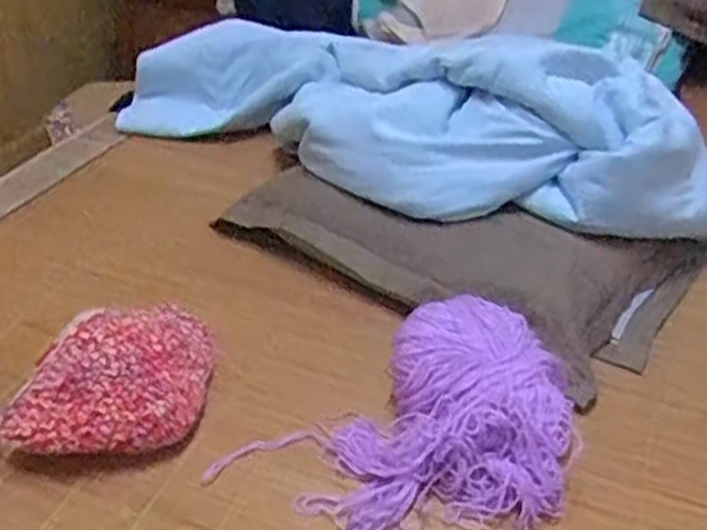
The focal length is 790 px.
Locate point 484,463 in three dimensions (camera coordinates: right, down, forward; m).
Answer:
(0.104, 0.159, 0.629)

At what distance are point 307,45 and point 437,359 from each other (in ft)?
2.258

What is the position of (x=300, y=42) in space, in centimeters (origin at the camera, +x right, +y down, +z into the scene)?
(-8.1, -34.1, 122.0)

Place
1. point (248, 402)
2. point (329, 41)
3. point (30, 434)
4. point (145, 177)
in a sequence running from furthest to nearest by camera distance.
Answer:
point (329, 41) → point (145, 177) → point (248, 402) → point (30, 434)

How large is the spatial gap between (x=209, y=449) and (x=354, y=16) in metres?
0.988

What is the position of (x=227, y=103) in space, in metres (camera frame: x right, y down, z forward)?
(-0.194, -0.248, 1.224)

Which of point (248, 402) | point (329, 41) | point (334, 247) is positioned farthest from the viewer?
point (329, 41)

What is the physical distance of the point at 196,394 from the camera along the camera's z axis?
689mm

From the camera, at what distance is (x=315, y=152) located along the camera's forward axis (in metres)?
0.899

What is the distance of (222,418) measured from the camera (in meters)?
0.707

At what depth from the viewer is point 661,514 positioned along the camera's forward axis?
2.110 feet

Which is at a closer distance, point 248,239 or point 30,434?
point 30,434

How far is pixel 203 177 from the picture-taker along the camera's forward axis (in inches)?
40.77

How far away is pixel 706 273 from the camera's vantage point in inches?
37.00

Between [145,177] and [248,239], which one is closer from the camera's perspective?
[248,239]

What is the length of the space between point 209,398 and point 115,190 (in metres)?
0.394

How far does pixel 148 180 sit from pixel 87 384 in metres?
0.435

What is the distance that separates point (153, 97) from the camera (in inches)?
47.53

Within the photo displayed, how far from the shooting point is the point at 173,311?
734 mm

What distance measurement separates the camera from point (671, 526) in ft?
2.085

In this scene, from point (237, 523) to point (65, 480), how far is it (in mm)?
146

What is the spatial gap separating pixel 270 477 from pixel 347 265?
0.270 m

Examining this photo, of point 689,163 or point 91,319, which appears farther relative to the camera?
point 689,163
